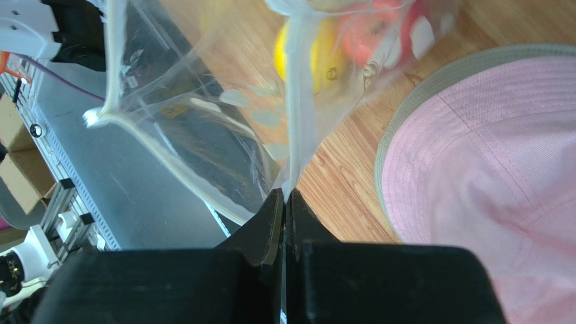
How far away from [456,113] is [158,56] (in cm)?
45.2

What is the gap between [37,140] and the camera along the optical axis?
80.7cm

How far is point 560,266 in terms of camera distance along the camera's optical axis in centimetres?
17.3

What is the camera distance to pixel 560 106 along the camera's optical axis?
0.184m

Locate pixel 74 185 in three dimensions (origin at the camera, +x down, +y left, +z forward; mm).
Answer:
(64, 544, 746)

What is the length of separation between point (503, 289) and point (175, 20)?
525 millimetres

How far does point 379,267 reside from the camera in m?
0.033

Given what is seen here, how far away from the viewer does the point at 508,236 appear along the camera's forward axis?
6.80 inches

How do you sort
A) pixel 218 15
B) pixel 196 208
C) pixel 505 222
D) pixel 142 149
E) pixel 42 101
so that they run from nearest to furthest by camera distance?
pixel 505 222, pixel 218 15, pixel 196 208, pixel 142 149, pixel 42 101

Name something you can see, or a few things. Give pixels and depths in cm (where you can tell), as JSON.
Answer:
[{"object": "zipper", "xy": [298, 101]}, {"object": "pink hat", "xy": [487, 182], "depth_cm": 17.9}]

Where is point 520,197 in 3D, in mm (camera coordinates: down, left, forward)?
(22, -142, 173)

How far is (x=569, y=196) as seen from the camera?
0.561ft

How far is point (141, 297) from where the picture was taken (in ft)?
0.101

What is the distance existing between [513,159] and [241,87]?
33.9cm

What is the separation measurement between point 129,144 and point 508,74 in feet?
2.012

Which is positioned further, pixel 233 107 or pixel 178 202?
pixel 178 202

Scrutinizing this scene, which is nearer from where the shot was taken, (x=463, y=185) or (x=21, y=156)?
(x=463, y=185)

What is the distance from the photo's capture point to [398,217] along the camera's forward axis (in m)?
0.289
